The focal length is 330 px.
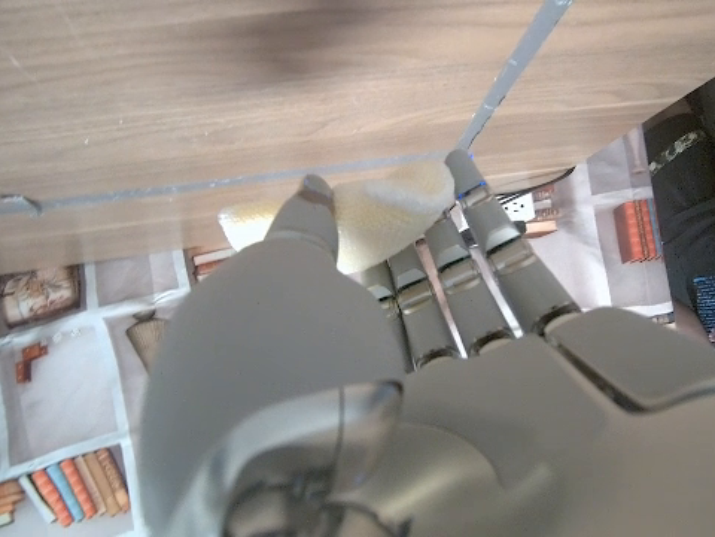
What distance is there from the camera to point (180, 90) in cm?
22.8

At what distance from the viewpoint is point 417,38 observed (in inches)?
8.01

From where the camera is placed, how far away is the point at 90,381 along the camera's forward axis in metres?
0.633

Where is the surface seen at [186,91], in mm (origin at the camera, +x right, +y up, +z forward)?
(-107, 104, 230)

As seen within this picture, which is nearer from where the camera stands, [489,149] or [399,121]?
[399,121]

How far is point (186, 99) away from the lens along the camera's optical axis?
236mm

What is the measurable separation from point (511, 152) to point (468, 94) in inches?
6.32

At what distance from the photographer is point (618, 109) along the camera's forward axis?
316 mm

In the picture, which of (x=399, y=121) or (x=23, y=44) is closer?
(x=23, y=44)

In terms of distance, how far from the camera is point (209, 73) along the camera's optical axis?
21.6 cm

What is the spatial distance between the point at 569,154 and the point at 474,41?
0.301 metres

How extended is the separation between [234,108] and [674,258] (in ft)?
4.448

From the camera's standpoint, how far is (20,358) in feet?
2.084

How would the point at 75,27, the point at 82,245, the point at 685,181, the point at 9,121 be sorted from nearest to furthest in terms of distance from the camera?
the point at 75,27 < the point at 9,121 < the point at 82,245 < the point at 685,181

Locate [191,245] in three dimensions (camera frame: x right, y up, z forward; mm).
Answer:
(-286, 36, 622)

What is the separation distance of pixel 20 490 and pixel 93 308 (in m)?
0.300

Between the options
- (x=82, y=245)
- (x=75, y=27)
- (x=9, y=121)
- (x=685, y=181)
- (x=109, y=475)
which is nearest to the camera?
(x=75, y=27)

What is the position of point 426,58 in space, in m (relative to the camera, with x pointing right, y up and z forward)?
(0.047, 0.128, 0.220)

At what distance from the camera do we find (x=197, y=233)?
1.818 ft

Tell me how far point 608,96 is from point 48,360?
88.4cm

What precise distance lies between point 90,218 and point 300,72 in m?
0.348

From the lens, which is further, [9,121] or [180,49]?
[9,121]

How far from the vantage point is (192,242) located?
0.603 m
